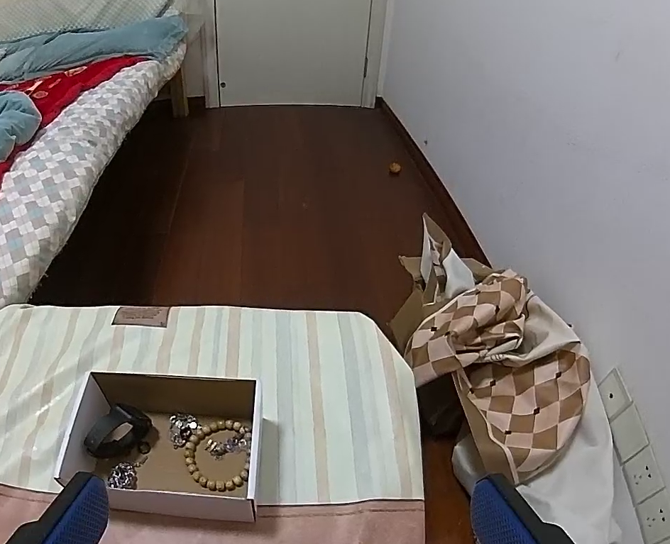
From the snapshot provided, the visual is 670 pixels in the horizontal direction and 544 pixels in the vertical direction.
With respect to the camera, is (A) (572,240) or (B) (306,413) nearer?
(B) (306,413)

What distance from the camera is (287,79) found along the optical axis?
228.6cm

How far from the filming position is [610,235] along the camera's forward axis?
772 millimetres

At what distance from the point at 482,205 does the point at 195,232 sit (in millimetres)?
946

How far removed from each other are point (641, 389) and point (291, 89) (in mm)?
2237

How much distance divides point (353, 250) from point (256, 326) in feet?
2.981

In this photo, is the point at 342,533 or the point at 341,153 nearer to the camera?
the point at 342,533

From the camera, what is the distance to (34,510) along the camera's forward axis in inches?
12.63

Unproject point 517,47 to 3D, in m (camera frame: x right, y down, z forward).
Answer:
(0.512, -0.645, 1.033)

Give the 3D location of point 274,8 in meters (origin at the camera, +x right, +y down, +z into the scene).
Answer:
(-0.270, -1.407, 1.987)

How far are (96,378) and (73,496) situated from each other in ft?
1.188

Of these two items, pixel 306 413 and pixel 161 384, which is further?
pixel 306 413

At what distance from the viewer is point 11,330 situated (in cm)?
48.7

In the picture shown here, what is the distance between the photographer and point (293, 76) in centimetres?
228.1

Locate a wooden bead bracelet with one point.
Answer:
[218,454]

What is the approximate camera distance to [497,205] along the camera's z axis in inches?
49.74

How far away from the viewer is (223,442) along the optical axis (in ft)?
1.366

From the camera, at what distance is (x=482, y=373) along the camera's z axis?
875mm
